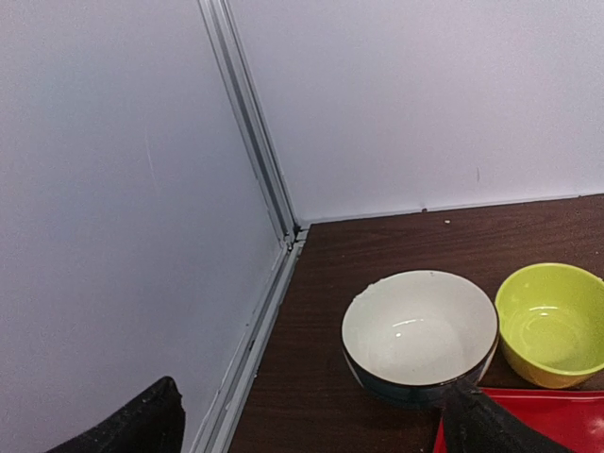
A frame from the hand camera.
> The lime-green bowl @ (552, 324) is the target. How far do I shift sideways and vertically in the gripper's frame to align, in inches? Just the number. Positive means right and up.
[8.4, -2.9]
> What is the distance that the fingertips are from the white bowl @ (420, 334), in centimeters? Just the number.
18.2
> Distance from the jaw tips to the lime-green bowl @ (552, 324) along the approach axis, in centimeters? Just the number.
10.6
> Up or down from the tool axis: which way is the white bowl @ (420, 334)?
down
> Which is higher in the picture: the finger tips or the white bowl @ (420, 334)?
the white bowl @ (420, 334)
